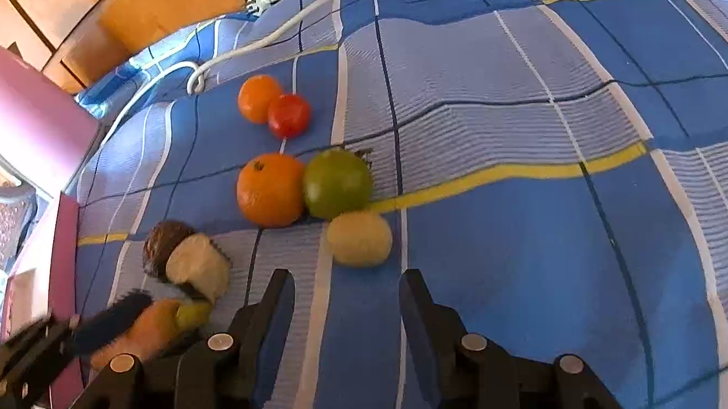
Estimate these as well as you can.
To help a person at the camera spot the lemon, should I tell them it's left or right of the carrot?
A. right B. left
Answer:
A. right
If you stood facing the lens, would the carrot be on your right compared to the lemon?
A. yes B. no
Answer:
A. yes
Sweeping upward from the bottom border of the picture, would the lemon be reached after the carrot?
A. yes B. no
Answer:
A. yes
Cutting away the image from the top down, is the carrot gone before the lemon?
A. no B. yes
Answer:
A. no
